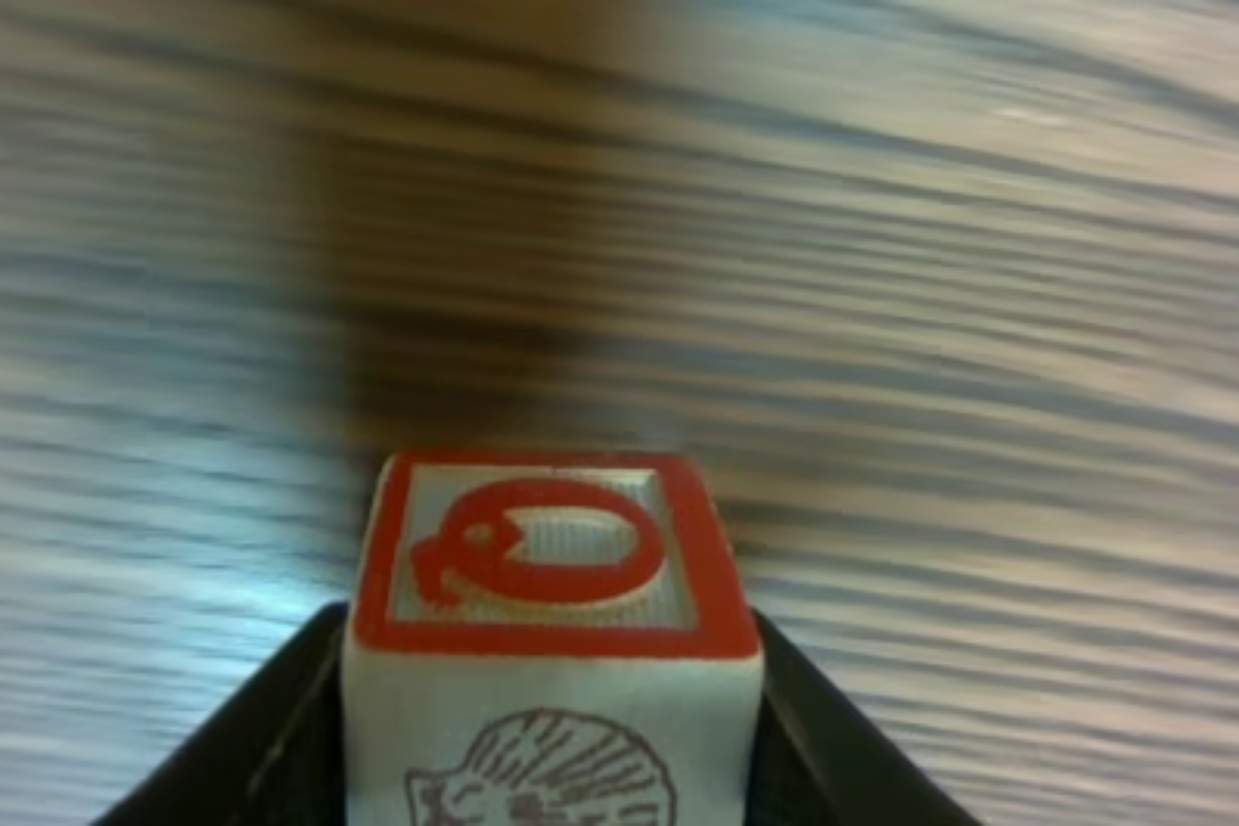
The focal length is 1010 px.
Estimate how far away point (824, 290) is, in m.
0.092
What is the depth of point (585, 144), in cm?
8.7
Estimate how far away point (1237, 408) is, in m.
0.098
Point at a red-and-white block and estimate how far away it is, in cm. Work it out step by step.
Location: (554, 662)
Edges: (346, 652), (759, 652)
Size in the image = 759 - 346 = 413 px
Real size: about 2.9 cm
Distance = focal length * real size / size in the image = 1010 * 2.9 / 413 = 7.1 cm
